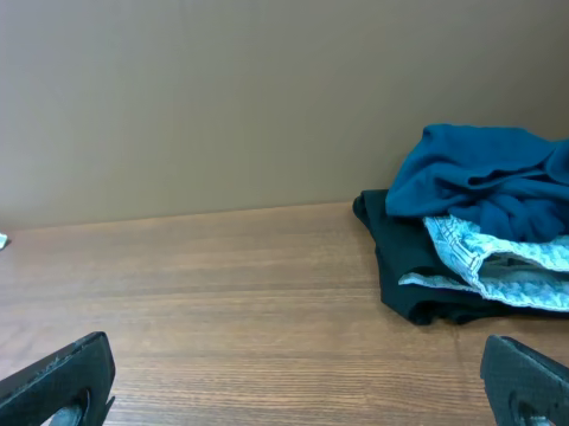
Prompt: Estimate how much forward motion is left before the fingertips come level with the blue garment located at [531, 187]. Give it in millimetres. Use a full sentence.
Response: The axial distance from the jaws to the blue garment located at [531, 187] is 245 mm.

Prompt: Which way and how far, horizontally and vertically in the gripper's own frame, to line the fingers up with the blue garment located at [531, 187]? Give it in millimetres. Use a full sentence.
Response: The sideways and vertical offset from the gripper's axis to the blue garment located at [531, 187] is 198 mm to the right and 49 mm down.

